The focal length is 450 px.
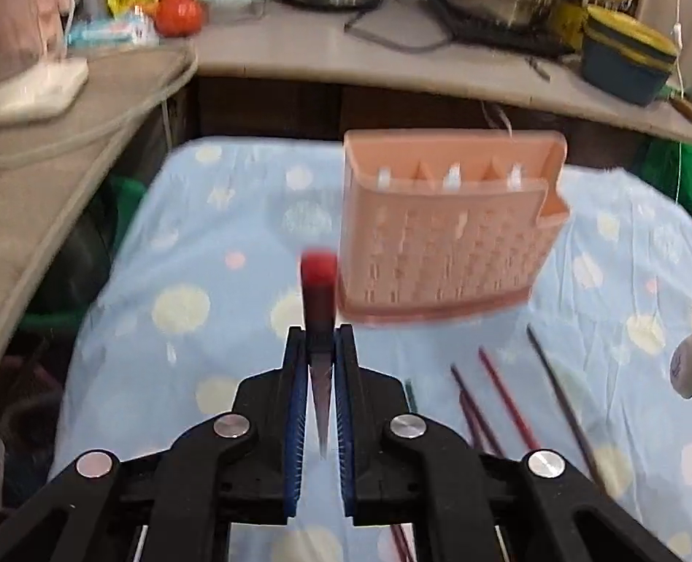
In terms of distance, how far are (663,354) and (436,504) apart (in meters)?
0.438

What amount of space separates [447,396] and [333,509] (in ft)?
0.410

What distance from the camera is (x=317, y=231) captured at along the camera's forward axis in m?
0.449

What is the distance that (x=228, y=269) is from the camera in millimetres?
402

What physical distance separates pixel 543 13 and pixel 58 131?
3.010 feet

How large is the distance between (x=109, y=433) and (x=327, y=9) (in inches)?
35.57

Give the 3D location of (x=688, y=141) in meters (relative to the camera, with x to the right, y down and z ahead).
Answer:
(0.721, -0.256, 0.701)

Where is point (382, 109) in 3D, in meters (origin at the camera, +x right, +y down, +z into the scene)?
(0.069, -0.309, 0.770)

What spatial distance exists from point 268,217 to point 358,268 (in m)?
0.154

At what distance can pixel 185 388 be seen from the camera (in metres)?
0.321

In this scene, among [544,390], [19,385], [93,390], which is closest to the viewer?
[93,390]

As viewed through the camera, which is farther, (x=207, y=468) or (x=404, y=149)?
(x=404, y=149)

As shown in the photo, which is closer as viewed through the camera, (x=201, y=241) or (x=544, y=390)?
(x=544, y=390)

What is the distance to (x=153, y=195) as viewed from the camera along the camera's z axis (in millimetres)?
461

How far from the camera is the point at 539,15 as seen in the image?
759mm

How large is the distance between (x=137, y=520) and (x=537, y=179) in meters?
0.385

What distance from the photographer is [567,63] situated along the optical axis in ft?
2.694

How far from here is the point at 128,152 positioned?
70.7 centimetres

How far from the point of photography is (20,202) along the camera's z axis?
34.6 centimetres

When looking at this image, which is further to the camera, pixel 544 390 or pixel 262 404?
pixel 544 390

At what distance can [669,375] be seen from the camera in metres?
0.353

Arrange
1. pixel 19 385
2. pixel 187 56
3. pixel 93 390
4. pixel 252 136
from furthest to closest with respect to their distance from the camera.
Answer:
1. pixel 252 136
2. pixel 187 56
3. pixel 19 385
4. pixel 93 390

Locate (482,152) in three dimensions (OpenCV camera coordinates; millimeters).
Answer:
(111, -101, 338)
